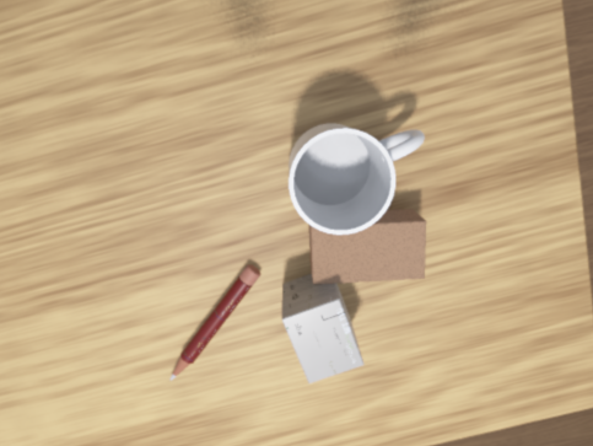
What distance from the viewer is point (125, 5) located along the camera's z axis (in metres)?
0.392

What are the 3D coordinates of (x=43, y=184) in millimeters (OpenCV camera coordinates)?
(-234, -35, 427)

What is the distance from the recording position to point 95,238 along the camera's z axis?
441 mm

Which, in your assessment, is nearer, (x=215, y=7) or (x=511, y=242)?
(x=215, y=7)

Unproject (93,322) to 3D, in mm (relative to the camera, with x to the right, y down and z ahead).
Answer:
(-204, 101, 462)

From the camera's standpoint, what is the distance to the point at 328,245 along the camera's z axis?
0.396 m

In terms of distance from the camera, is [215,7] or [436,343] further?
[436,343]

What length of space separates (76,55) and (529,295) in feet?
1.581

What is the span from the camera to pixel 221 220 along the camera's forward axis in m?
0.439

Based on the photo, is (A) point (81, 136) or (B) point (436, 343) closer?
(A) point (81, 136)

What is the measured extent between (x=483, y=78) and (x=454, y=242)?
15.3 centimetres

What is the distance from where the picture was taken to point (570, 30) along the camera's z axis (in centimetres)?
106.4

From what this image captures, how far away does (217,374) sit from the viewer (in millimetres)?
479

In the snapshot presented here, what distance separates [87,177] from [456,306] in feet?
1.242

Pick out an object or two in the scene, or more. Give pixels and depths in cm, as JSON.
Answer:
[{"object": "box", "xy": [319, 328], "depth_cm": 38.2}, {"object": "mug", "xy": [345, 176], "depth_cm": 42.7}, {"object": "marker", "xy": [217, 317], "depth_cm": 44.6}]

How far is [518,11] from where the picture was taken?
0.399 m

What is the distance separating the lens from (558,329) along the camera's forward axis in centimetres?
47.4

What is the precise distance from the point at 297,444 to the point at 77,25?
46.5 cm
